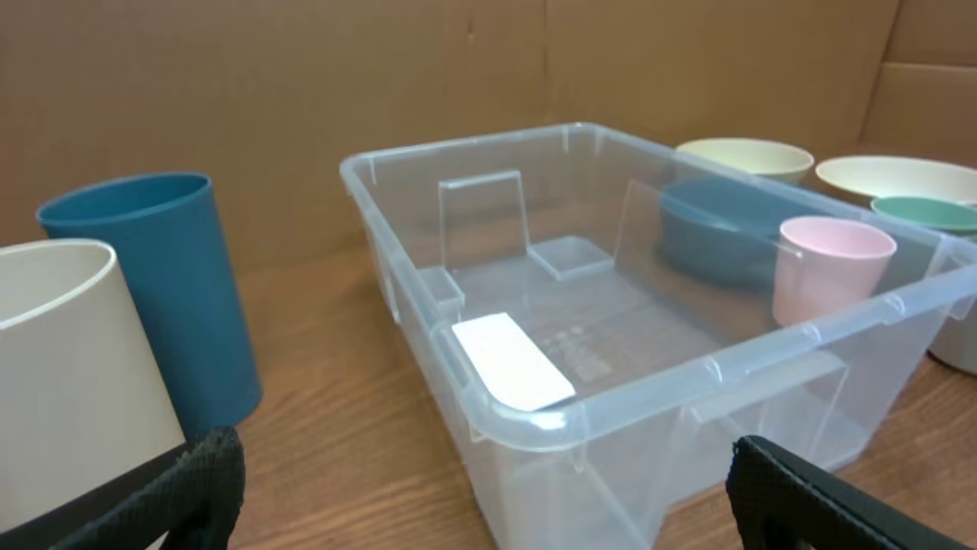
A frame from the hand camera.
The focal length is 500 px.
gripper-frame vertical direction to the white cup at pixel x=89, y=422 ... Down.
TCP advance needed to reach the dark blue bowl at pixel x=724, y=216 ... 299 mm.
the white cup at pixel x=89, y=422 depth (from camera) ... 206 mm.
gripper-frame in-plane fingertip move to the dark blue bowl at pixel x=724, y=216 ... Right 183 mm, down 56 mm.
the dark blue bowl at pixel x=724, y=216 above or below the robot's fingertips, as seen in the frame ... Above.
